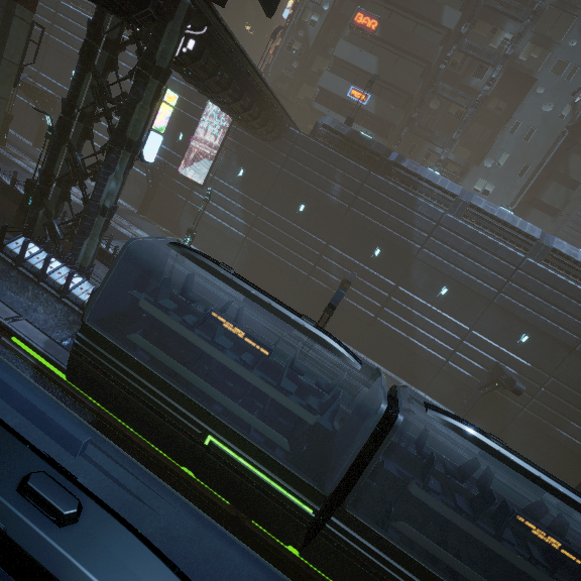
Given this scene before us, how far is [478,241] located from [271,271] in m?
15.1

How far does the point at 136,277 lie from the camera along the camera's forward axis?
997 cm

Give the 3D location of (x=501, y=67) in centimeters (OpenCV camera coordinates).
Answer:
(1916, -2024, 2824)

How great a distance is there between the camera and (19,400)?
13.1 ft

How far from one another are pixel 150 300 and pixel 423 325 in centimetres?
1959

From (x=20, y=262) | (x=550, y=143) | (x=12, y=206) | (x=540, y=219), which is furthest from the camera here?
(x=540, y=219)

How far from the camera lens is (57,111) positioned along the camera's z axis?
2886cm

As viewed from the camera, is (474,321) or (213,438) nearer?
(213,438)

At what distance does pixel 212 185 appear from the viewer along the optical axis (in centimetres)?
2610

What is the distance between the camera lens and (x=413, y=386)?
24.3 meters

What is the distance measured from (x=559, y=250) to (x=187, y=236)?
25039 millimetres

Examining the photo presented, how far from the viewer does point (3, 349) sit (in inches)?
435

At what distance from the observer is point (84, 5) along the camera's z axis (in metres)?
27.2

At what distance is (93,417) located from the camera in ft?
34.5

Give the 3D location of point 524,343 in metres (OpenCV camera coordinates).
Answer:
(16.26, 3.66, 22.02)

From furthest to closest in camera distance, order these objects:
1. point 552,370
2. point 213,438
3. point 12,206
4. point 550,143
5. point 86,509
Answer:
point 550,143
point 552,370
point 12,206
point 213,438
point 86,509

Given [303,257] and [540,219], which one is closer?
[303,257]

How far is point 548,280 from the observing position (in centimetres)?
2089

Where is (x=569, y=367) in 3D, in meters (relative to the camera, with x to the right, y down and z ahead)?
(19.02, 5.23, 21.52)

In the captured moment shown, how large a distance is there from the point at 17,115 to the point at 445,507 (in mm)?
42442

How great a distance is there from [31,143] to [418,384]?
39578 mm

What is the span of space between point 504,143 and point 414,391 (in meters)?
26.0
